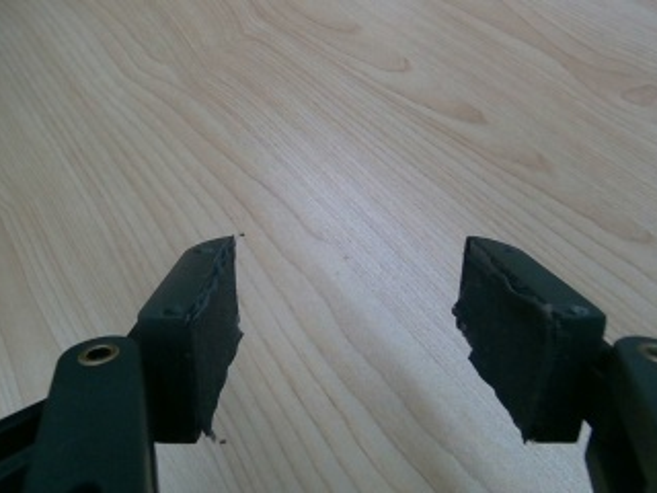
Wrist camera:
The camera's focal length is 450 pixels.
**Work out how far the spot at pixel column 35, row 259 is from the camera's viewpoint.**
around 21.0 centimetres

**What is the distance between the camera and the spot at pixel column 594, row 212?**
around 18.2 centimetres

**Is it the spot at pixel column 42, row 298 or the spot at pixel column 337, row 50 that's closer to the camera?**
the spot at pixel column 42, row 298

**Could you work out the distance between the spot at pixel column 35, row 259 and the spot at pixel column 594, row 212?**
around 25.1 centimetres

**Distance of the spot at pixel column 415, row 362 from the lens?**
around 16.6 centimetres

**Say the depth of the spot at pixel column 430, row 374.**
around 16.3 centimetres

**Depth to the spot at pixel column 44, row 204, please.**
around 22.5 centimetres

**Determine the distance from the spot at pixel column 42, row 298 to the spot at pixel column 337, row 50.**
around 19.4 centimetres

